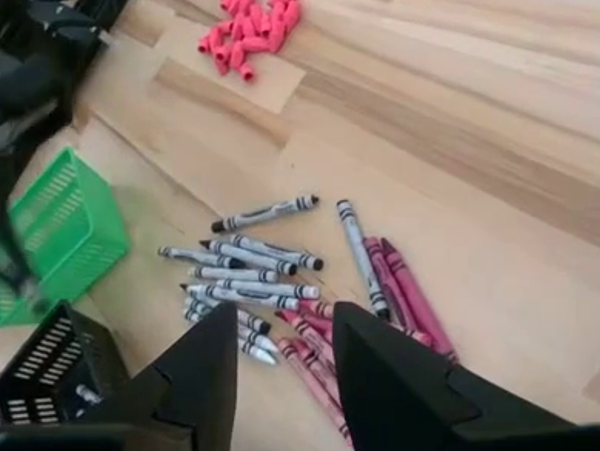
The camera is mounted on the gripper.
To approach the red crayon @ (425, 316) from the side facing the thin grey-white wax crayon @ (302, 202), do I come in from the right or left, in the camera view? left
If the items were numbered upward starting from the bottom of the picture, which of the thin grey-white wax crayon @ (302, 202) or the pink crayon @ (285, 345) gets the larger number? the thin grey-white wax crayon
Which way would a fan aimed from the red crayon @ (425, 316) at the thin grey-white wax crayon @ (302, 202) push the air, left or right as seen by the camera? left
